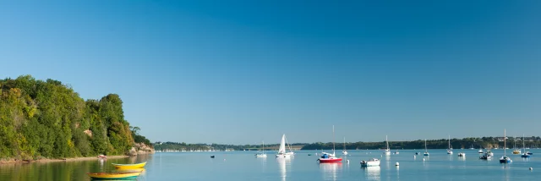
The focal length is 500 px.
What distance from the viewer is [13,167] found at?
244ft

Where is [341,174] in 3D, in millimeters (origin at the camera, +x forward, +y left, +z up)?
(73688, -10440, -12440)

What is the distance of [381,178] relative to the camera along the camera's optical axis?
6525 centimetres

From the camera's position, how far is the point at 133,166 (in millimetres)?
72438

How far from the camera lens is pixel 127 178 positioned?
2170 inches

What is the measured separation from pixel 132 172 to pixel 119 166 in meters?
17.7

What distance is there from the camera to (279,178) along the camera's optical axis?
6725 cm

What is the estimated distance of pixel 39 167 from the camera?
7375cm

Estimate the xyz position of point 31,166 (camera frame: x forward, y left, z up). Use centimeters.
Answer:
(7769, 3724, -1180)

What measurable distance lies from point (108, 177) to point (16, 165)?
113 feet

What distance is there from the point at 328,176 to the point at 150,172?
25725 millimetres

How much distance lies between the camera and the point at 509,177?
223 ft

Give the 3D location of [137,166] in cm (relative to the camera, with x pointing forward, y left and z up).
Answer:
(7319, 1956, -1111)

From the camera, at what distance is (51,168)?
2854 inches

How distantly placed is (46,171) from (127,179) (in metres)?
18.1

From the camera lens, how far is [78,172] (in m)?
67.0

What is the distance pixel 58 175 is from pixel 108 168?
18145 millimetres
